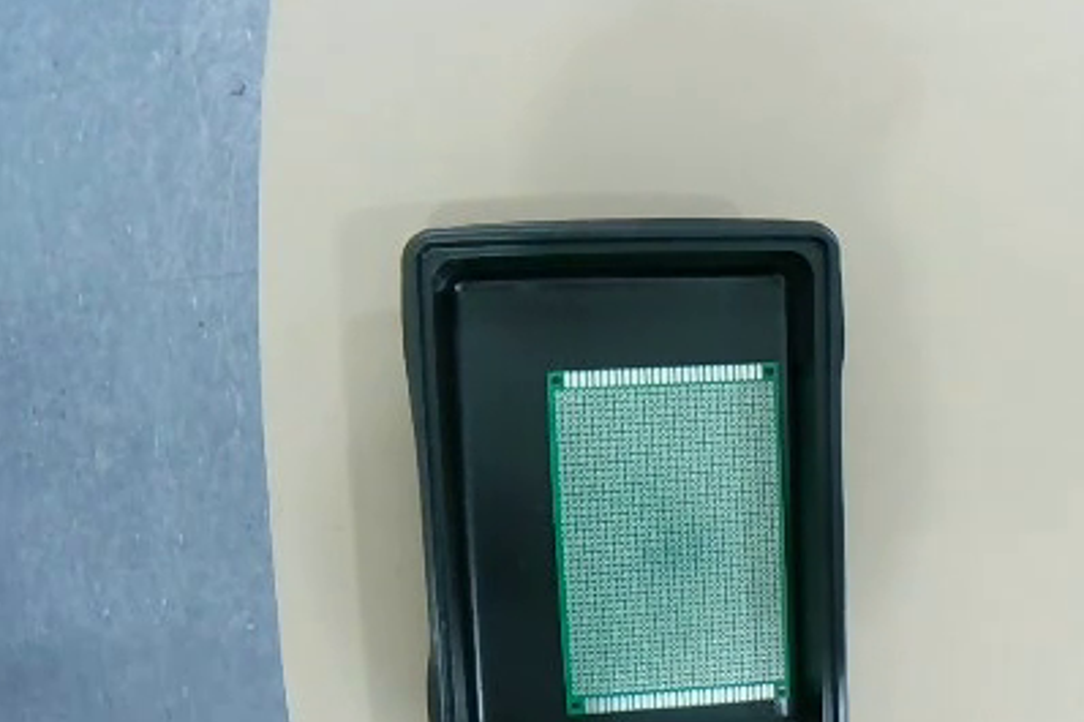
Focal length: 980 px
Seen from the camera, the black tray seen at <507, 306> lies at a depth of 12.7 inches.
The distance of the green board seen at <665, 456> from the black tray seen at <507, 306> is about 2.9 inches.
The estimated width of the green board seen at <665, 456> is 3.1 inches.
